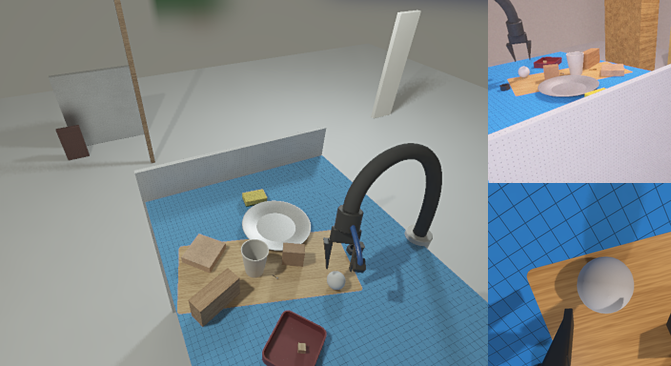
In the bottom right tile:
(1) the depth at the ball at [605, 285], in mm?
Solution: 144 mm or so.
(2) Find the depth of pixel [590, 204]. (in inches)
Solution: Close to 6.9 in.
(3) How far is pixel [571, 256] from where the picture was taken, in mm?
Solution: Roughly 192 mm.
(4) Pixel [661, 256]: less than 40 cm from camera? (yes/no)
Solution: Yes.
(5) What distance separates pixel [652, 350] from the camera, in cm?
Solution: Maybe 23.4 cm.
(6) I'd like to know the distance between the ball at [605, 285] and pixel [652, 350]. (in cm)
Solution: They're about 15.5 cm apart.
